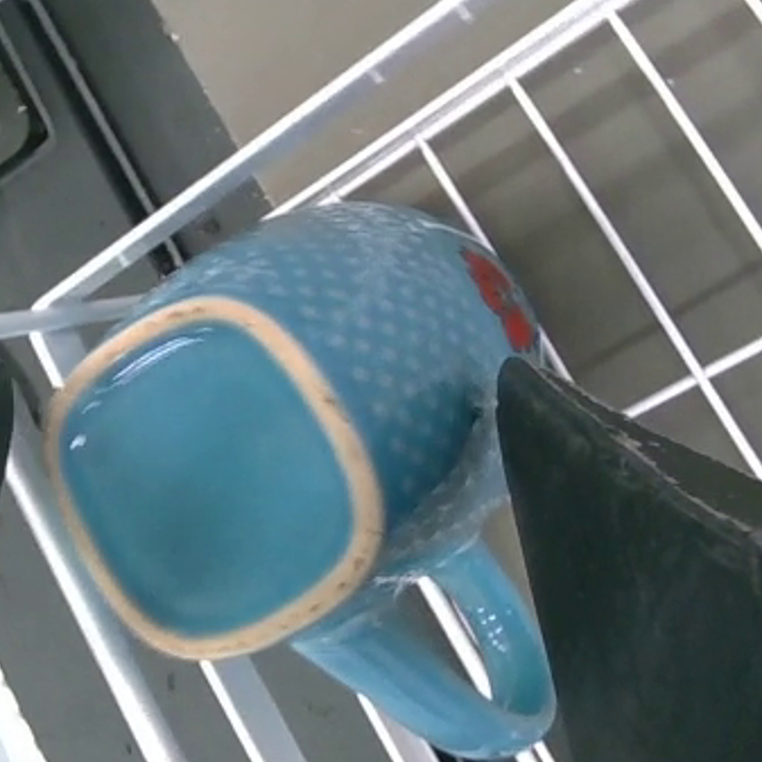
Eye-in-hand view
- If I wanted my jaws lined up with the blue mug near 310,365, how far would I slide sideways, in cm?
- I need to move sideways to line up with the blue mug near 310,365, and the move is 0.8 cm to the right.
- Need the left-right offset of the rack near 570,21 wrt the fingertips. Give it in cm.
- The off-center distance of the rack near 570,21 from the gripper centerline is 7.1 cm to the right.
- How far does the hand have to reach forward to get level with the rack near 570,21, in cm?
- The along-axis distance from the fingertips to the rack near 570,21 works out to 9.0 cm.
